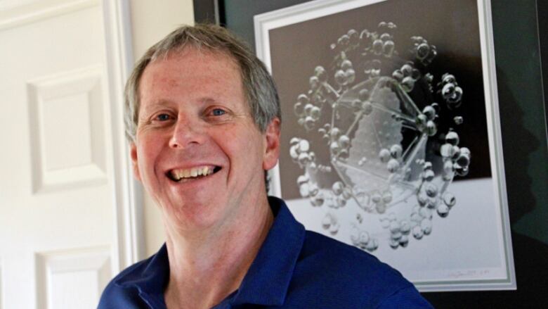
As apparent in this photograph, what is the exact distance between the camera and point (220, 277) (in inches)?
48.7

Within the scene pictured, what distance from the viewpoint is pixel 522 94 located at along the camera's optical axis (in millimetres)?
1250

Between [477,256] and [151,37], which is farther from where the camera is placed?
[151,37]

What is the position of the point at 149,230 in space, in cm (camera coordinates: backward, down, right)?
(-171, 17, -28)

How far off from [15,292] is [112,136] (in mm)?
512

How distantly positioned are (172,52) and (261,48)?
1.16 feet

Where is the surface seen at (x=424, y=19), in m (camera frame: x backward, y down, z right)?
(-1.34, -0.23, 0.26)

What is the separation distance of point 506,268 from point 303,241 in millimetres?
344

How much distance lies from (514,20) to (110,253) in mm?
1029

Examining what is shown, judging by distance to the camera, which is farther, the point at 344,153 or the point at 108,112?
the point at 108,112

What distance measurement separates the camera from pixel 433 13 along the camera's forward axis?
1.33 meters

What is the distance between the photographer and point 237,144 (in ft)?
3.86

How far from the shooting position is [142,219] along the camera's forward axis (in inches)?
67.5

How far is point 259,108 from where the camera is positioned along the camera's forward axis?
4.01 feet

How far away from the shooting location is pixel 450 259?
131 cm

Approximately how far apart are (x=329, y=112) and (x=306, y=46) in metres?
0.14

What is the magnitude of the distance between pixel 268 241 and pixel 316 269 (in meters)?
0.10

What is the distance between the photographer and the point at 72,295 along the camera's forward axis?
1844 mm

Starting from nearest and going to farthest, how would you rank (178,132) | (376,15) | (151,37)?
1. (178,132)
2. (376,15)
3. (151,37)

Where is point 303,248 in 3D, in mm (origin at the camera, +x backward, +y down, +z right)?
(-1198, 145, 45)

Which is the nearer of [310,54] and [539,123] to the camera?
[539,123]

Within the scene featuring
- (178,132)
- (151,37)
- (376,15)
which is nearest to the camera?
(178,132)

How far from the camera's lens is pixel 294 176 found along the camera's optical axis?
149 cm
